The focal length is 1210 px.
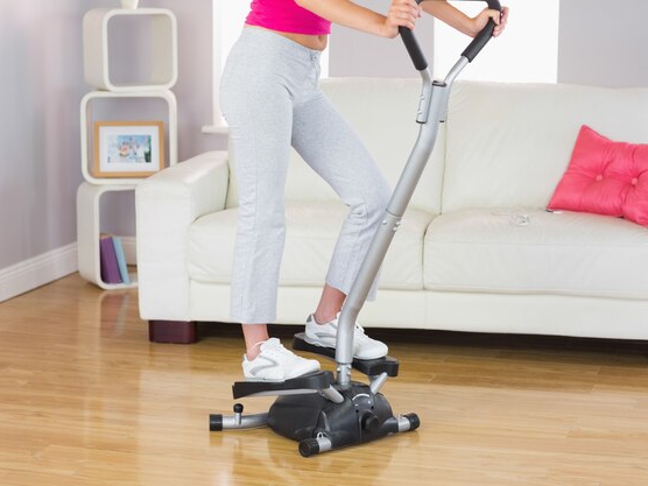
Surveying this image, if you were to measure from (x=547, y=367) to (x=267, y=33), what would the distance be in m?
1.63

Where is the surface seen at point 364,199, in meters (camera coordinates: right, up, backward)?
(0.10, 0.11, -3.04)

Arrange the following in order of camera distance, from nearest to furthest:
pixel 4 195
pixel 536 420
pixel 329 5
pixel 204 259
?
pixel 329 5, pixel 536 420, pixel 204 259, pixel 4 195

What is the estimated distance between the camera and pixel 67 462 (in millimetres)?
2977

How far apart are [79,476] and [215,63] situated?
3.03m

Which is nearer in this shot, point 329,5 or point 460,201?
point 329,5

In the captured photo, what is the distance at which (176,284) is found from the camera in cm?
412

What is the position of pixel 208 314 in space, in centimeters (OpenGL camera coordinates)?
(-39, -24, -412)

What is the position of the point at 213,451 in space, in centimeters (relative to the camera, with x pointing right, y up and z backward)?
(-28, -53, -306)

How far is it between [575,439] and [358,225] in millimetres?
794

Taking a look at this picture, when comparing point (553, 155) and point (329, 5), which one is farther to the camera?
point (553, 155)

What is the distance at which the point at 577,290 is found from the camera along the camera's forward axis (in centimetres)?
387

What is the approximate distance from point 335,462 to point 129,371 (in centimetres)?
109

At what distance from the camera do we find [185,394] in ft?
11.7

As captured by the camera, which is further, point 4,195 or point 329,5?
point 4,195

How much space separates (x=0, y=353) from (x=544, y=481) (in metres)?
2.03

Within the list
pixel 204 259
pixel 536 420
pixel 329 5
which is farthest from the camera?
pixel 204 259

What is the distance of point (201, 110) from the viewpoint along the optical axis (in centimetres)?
563

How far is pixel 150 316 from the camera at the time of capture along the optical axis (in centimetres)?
416

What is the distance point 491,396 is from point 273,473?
0.90 metres

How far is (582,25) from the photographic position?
520cm

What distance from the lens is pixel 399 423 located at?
3167mm

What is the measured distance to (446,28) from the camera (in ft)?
17.7
